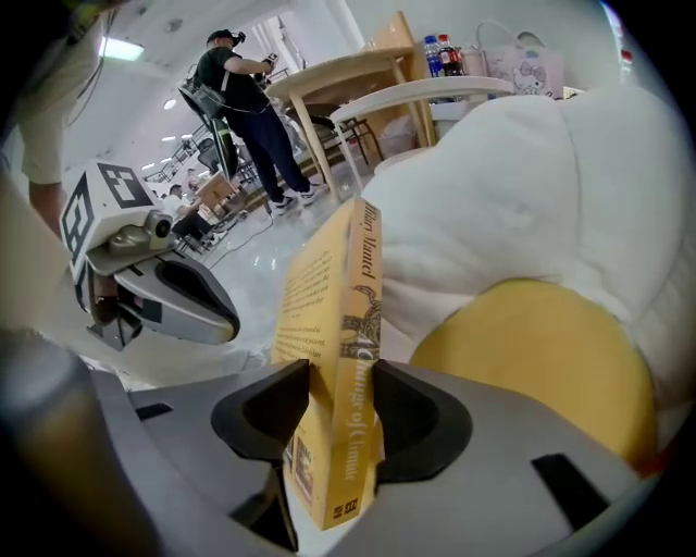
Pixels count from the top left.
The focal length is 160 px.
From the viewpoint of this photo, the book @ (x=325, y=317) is 4.1 inches away.
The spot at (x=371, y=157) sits 51.9 inches from the camera.
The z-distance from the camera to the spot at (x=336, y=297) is 4.0 inches.
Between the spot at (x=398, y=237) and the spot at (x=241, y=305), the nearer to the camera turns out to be the spot at (x=398, y=237).
